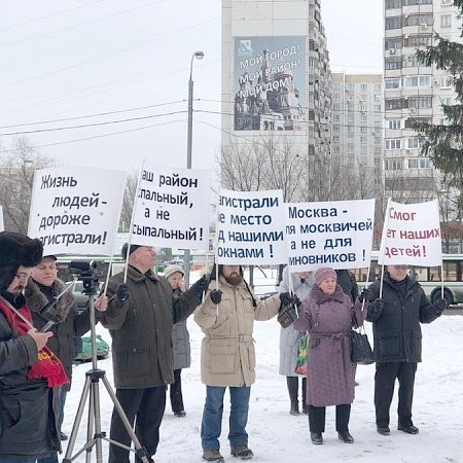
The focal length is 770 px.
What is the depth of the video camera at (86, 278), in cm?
562.5
